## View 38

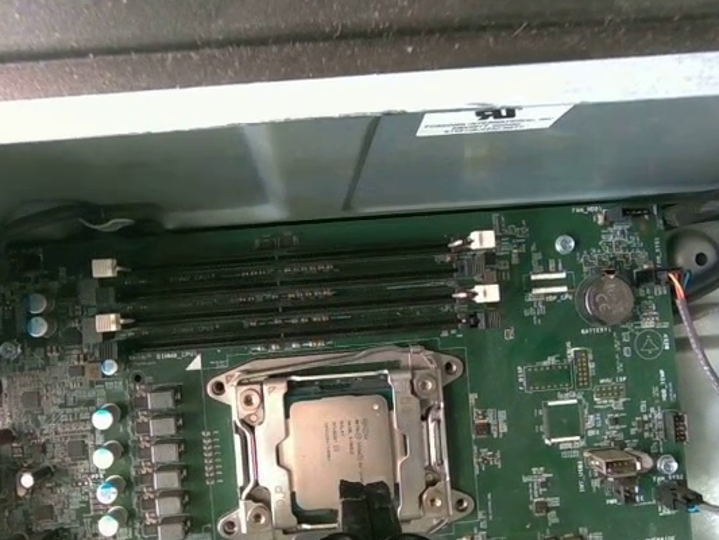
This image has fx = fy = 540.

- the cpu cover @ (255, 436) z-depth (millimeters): 205
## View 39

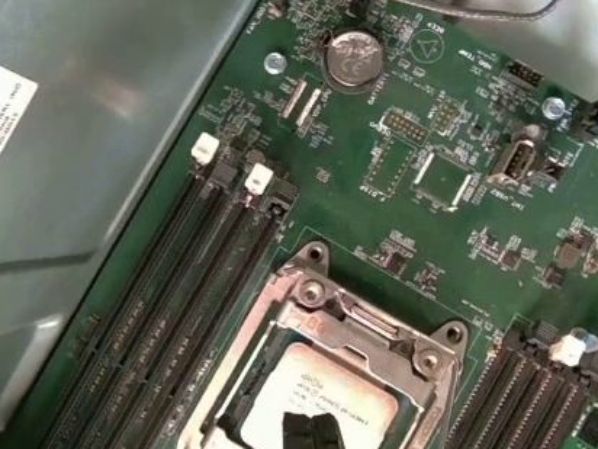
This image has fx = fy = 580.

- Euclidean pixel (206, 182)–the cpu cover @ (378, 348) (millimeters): 81
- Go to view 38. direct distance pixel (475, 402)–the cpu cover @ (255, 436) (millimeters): 90
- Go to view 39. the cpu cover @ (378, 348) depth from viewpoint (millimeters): 196
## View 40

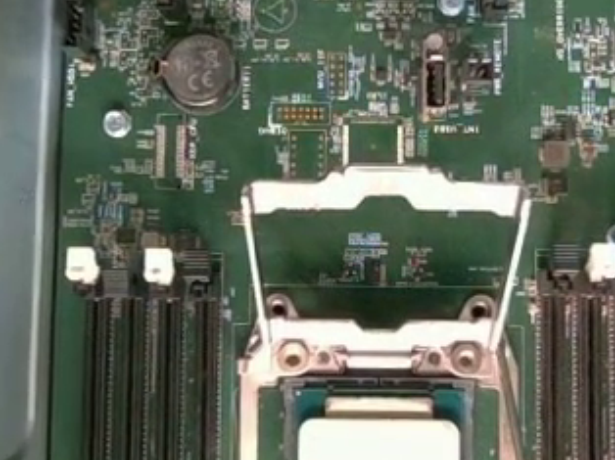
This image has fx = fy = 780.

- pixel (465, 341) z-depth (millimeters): 206
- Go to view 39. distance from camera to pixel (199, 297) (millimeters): 196
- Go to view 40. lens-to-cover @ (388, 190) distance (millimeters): 158
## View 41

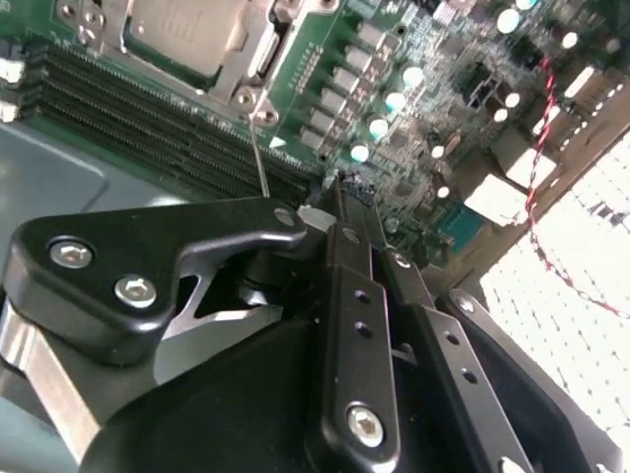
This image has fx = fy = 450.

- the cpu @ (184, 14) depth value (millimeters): 176
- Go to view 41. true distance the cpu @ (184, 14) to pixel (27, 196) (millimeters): 102
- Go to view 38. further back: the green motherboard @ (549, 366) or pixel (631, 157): green motherboard @ (549, 366)
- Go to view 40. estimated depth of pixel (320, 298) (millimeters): 216
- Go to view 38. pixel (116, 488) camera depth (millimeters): 197
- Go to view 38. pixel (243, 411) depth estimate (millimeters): 205
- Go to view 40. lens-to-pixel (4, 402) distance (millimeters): 198
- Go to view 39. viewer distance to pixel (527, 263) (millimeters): 205
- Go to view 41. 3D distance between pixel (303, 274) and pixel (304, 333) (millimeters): 29
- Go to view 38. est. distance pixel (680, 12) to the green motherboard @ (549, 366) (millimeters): 170
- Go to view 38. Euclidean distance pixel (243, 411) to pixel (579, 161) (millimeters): 147
